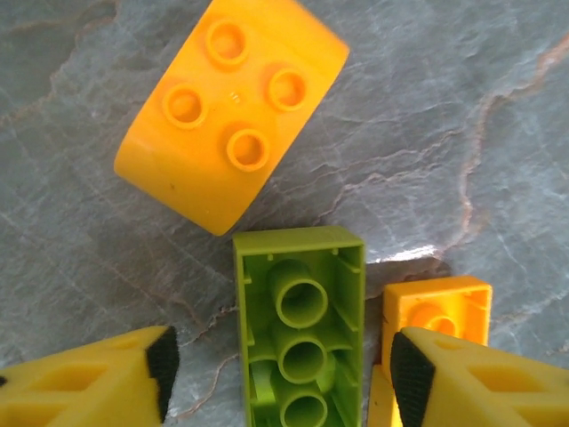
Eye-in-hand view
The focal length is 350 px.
If I wanted my jaws lined up with the orange lego at column 258, row 64, how far would I slide sideways in millimetres? Roughly is fine. Write numbers in words.
left: six millimetres
How distant is the lime green plastic brick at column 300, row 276 from the gripper fingertips in millimetres? Roughly is fine. Write numbers in words.
twenty-one millimetres
The orange lego at column 258, row 64: how far above or below the gripper axis, as the wrist camera sees it in millimetres? Roughly is fine. Write numbers in words.
up: sixty-eight millimetres
Robot, how far forward along the gripper's axis is the orange lego at column 258, row 64 from your fingertips in millimetres? Roughly is fine. Write numbers in words.
fifteen millimetres
